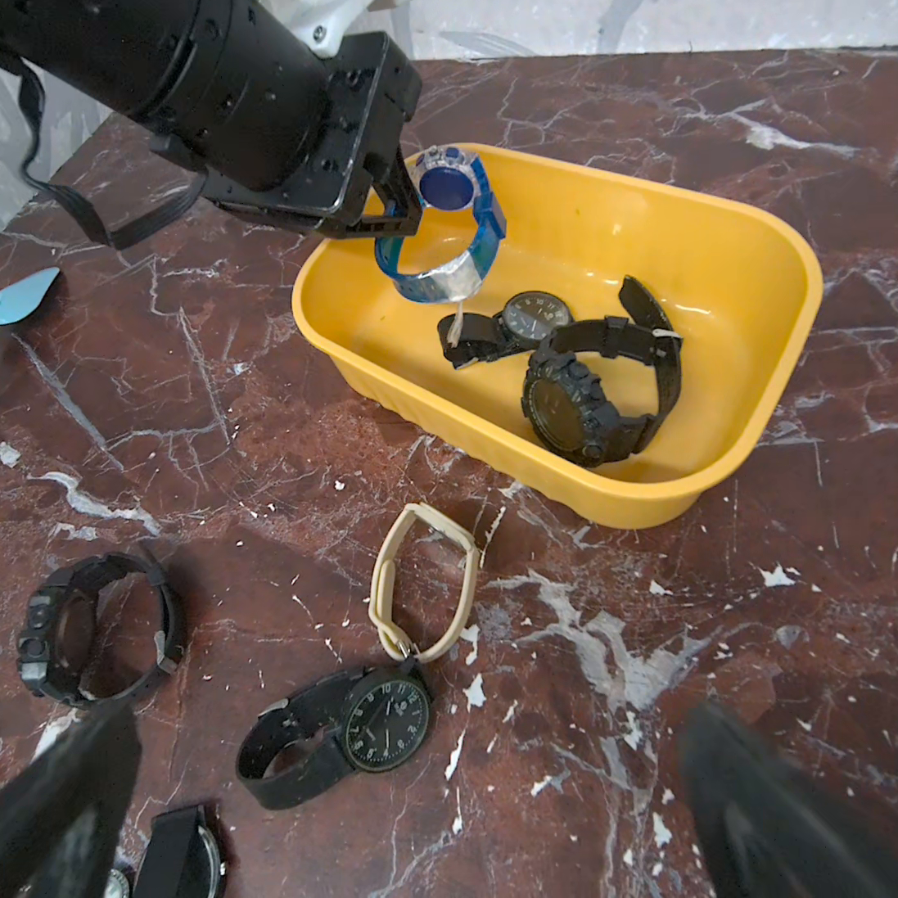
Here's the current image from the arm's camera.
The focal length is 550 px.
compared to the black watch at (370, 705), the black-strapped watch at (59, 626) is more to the left in this shot.
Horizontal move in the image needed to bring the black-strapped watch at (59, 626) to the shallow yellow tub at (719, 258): right.
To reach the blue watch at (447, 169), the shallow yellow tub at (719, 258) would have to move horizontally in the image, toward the left.
